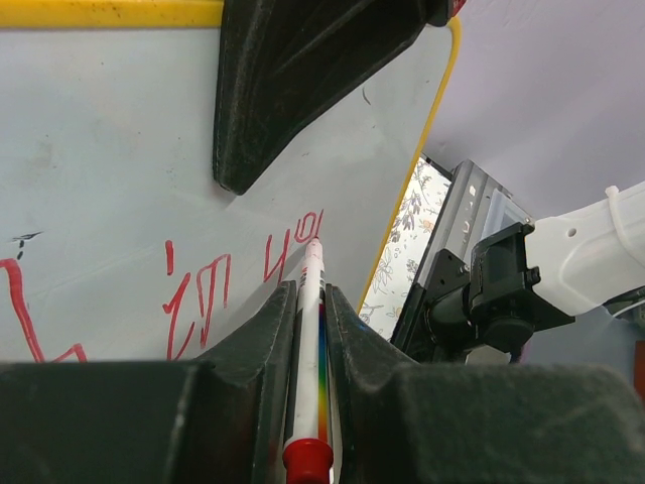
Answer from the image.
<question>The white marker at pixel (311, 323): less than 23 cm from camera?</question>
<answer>yes</answer>
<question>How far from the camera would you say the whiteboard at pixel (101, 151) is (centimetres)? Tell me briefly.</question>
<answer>The depth is 9.2 cm.</answer>
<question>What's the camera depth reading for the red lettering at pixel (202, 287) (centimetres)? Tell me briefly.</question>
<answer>The red lettering at pixel (202, 287) sits about 15.1 cm away.</answer>
